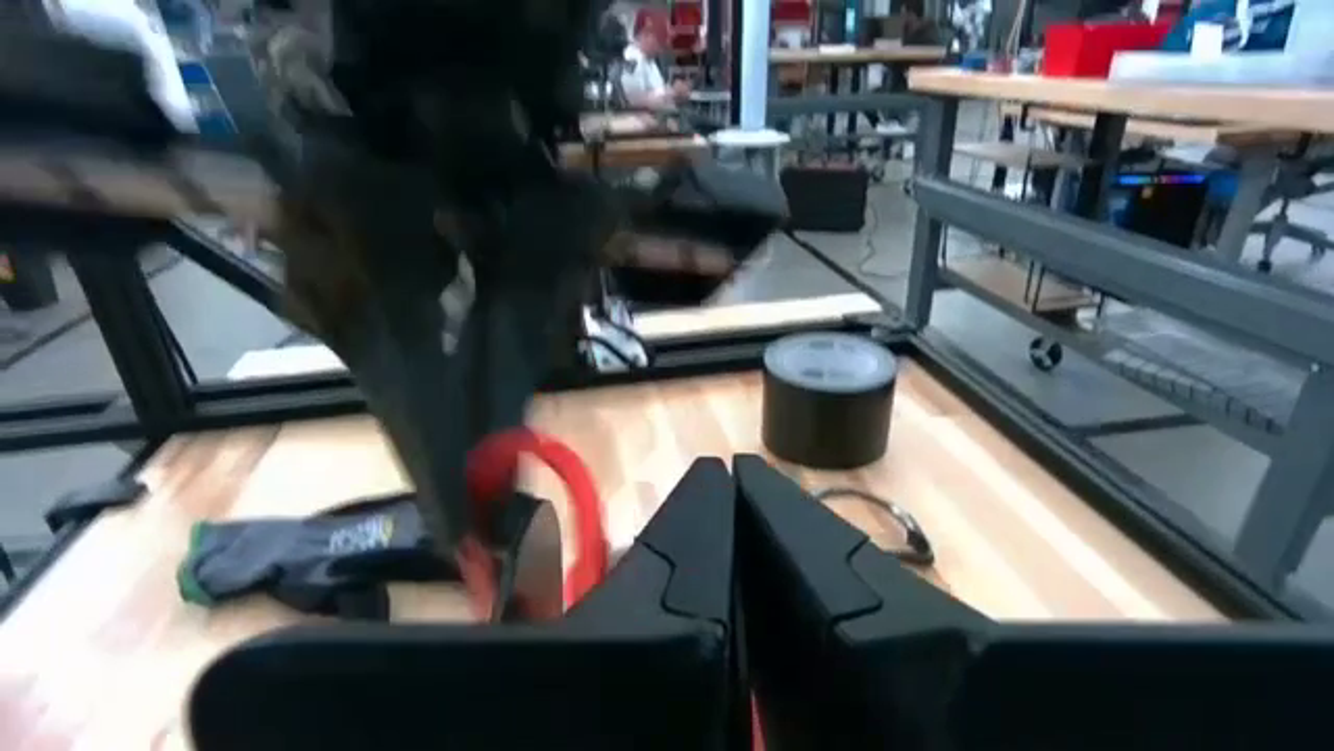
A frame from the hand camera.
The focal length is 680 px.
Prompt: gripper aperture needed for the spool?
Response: 3.8 in

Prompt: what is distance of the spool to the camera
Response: 20.7 in

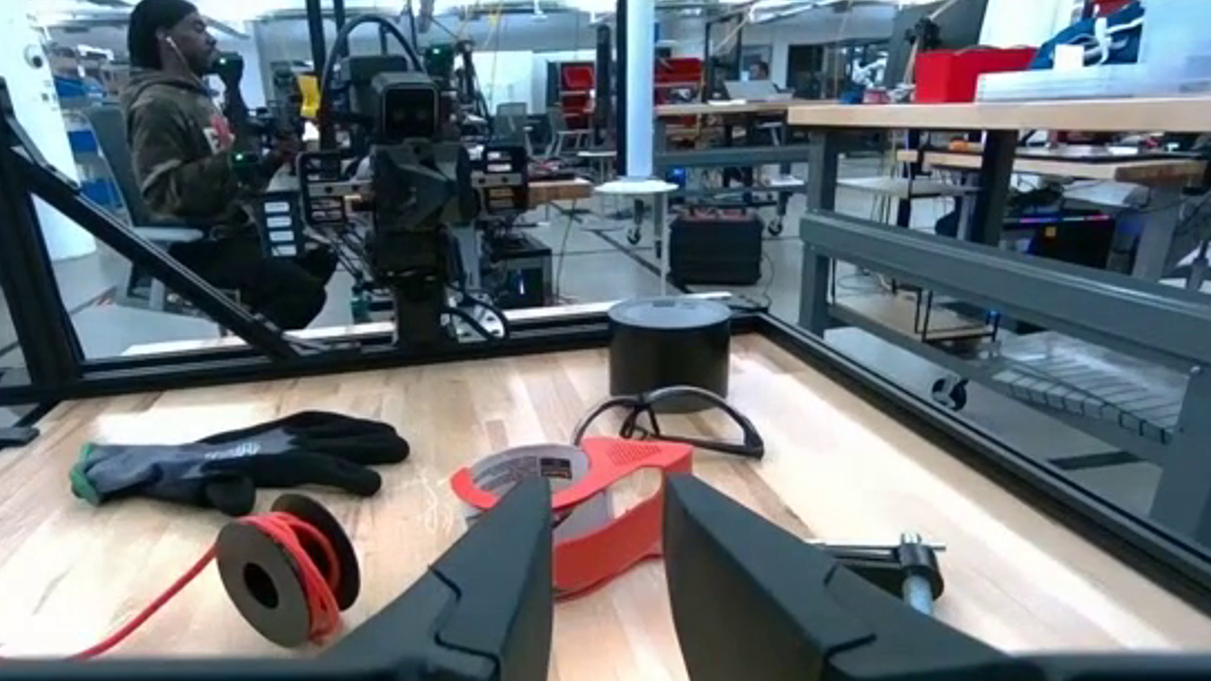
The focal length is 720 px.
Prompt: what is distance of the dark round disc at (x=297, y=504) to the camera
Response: 14.0 in

